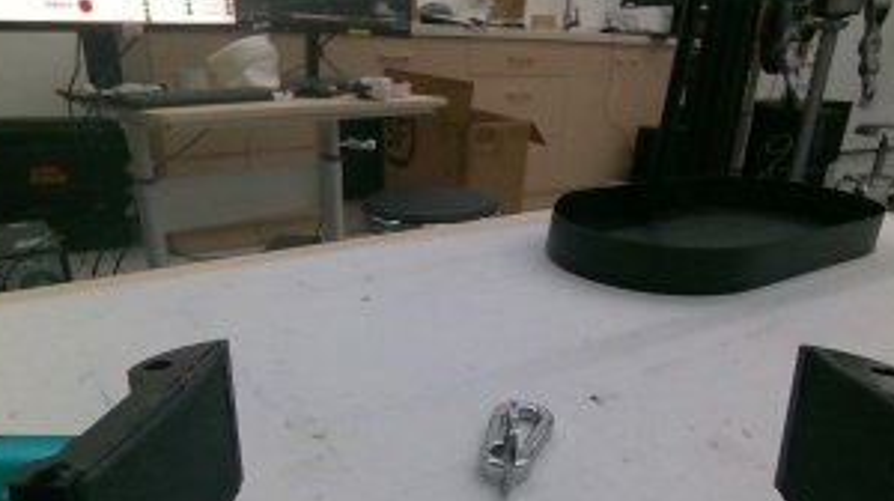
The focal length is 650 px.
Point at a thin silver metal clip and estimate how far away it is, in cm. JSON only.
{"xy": [520, 424], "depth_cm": 24.7}
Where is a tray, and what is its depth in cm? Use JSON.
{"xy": [660, 249], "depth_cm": 37.6}
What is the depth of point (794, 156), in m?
3.315
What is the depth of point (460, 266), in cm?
42.7
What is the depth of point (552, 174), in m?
3.017
